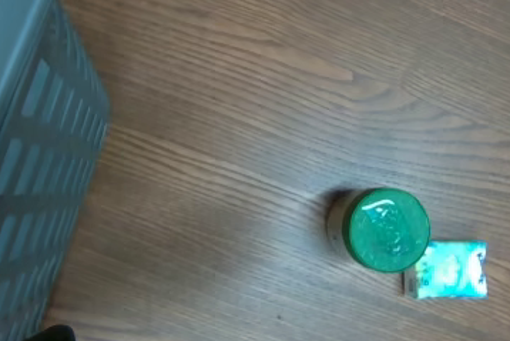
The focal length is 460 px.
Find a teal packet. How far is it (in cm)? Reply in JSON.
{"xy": [446, 274], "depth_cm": 41.6}
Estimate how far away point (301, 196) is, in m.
0.429
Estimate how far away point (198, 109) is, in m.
0.417
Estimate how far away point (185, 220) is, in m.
0.412
